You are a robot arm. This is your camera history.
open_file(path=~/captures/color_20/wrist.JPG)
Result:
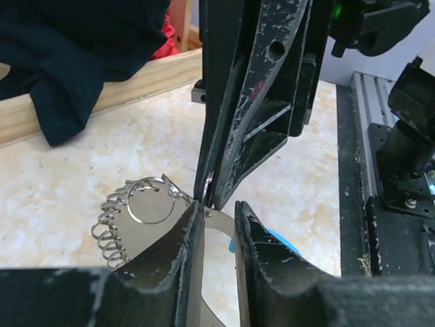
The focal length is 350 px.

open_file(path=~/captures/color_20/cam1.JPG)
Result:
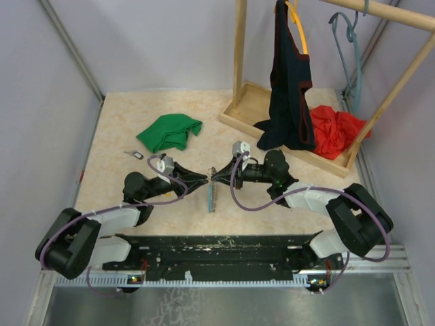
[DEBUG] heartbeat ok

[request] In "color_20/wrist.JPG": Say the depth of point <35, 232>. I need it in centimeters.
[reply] about 34.0 cm
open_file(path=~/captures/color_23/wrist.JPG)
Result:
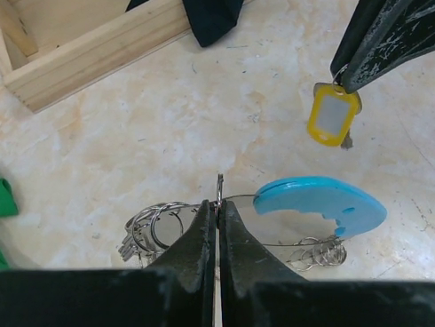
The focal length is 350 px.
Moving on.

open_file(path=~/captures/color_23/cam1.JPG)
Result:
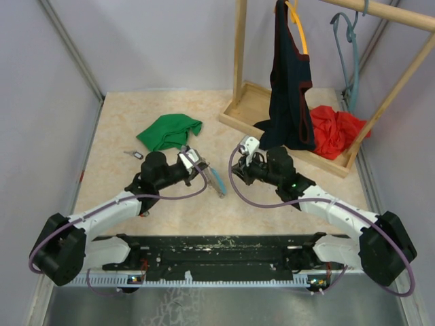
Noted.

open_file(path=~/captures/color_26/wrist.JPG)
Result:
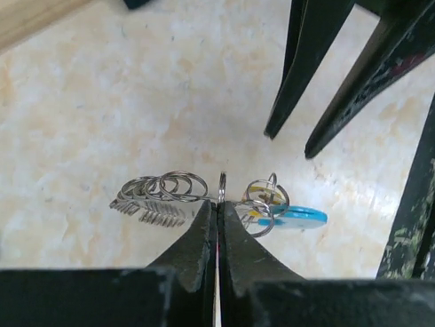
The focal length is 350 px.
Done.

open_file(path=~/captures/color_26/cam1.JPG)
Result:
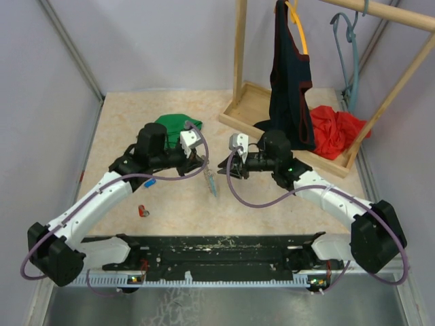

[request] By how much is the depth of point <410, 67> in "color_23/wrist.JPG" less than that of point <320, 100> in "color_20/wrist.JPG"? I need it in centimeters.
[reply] 29.0 cm
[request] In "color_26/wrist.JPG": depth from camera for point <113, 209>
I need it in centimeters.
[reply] about 35.3 cm
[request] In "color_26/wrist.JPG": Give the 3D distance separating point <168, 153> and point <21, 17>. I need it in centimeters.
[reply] about 21.7 cm
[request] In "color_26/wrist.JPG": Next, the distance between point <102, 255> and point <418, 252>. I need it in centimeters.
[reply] about 33.1 cm
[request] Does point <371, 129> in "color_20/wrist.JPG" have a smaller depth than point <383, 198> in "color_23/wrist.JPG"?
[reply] no
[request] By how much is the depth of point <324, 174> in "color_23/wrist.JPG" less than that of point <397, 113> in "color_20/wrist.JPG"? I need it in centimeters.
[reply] 13.4 cm
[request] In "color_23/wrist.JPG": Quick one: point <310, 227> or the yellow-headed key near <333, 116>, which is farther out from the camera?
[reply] point <310, 227>
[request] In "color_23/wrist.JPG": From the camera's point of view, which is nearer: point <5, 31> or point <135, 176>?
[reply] point <135, 176>
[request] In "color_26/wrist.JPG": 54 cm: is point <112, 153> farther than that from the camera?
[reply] no
